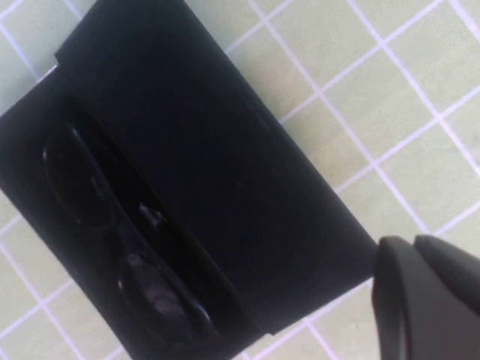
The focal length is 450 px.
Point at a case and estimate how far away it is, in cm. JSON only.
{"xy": [226, 166], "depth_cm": 20.0}
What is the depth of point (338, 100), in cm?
24.2
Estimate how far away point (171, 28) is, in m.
0.19
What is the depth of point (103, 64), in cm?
21.1
